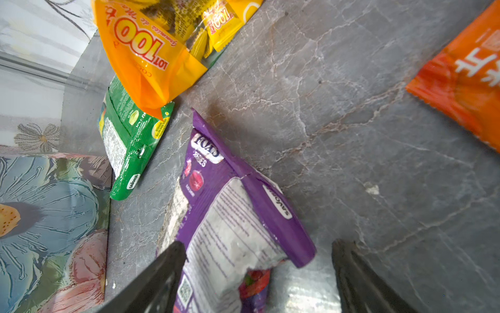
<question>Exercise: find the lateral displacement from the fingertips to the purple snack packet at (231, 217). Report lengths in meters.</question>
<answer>0.012 left</answer>
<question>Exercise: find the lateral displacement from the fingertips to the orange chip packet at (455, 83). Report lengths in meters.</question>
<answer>0.085 right</answer>
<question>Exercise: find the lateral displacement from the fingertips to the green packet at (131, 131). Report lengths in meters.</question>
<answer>0.140 left</answer>
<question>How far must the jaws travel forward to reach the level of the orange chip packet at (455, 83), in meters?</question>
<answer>0.016</answer>
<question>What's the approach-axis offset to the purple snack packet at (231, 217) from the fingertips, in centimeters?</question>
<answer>0.9</answer>
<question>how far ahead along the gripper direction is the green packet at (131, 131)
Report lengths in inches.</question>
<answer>5.0</answer>
